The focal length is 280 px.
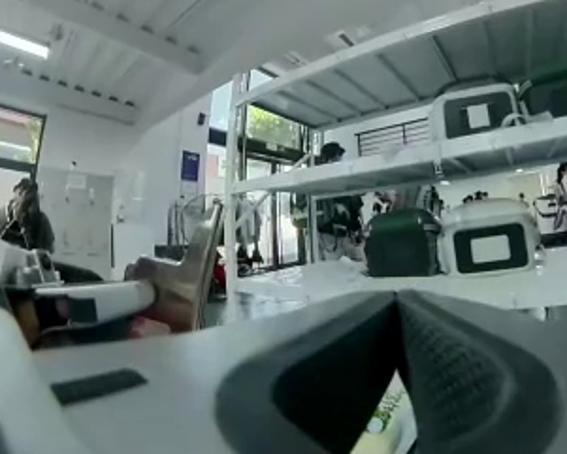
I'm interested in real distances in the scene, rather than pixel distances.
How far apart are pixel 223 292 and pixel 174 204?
1474 millimetres

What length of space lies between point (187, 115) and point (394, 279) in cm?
461.5

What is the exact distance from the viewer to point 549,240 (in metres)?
4.228

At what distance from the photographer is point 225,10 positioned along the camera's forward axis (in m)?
1.980

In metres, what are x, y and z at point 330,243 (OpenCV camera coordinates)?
(0.374, 0.145, 2.374)

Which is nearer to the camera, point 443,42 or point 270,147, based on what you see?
point 443,42

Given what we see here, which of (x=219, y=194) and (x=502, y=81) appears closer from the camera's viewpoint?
(x=502, y=81)

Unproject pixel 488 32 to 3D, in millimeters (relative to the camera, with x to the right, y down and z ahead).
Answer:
(650, -639, 621)

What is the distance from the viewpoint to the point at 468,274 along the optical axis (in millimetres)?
795

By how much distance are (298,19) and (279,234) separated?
4.496 metres

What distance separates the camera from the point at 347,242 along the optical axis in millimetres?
2450

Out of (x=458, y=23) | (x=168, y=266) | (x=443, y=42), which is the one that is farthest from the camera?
(x=443, y=42)

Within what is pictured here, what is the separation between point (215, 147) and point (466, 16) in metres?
4.898

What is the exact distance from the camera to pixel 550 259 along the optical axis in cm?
72.4

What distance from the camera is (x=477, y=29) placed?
61.7 centimetres

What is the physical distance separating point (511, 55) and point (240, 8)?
208.1 cm

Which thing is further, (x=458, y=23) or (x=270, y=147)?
(x=270, y=147)

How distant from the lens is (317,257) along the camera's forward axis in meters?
1.772

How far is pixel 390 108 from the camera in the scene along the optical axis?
4.518 ft

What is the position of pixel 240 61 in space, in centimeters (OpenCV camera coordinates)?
(-46.4, -139.5, 231.1)

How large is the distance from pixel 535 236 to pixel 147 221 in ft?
14.575

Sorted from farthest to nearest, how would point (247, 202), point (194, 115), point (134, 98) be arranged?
point (247, 202) → point (194, 115) → point (134, 98)

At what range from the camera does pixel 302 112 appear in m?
1.514
